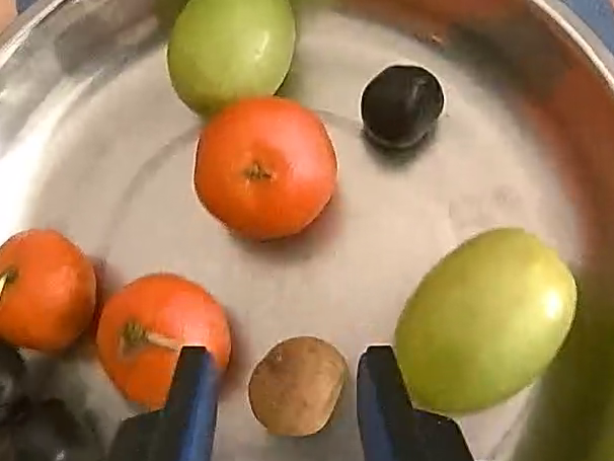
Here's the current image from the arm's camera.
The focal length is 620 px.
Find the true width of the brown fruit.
19 millimetres
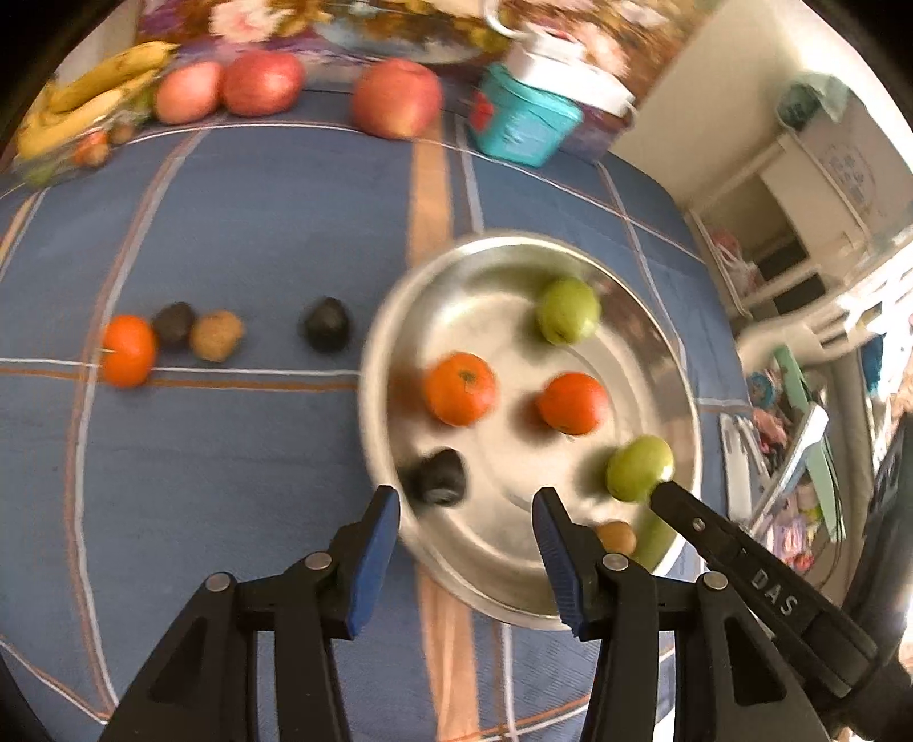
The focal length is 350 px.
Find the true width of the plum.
23 millimetres
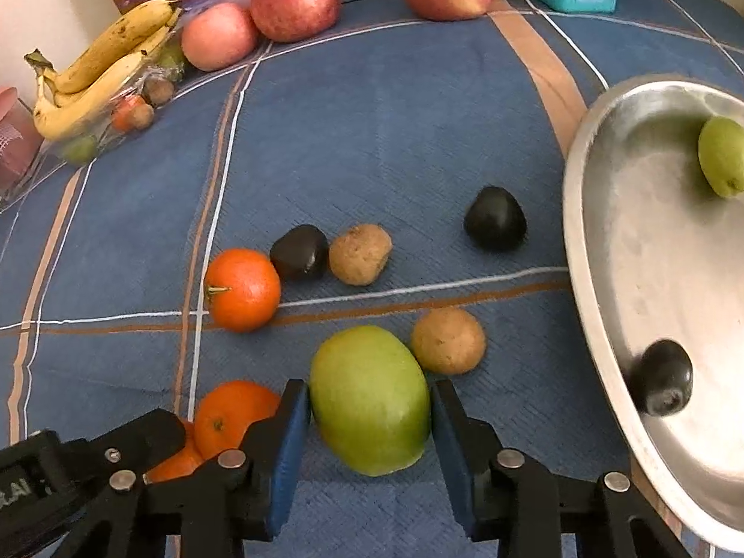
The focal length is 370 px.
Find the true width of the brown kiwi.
28 millimetres
